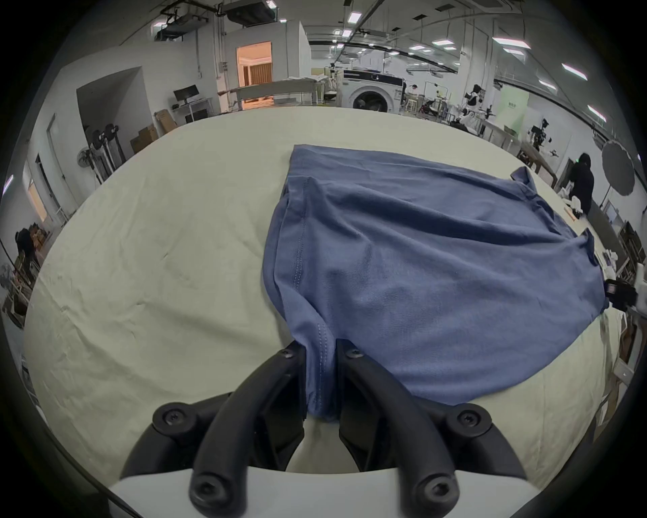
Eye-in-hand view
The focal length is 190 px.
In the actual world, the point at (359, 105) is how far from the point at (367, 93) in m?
0.16 meters
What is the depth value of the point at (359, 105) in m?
1.48 meters
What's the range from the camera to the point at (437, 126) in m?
0.62 meters
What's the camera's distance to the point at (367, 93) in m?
1.35 meters
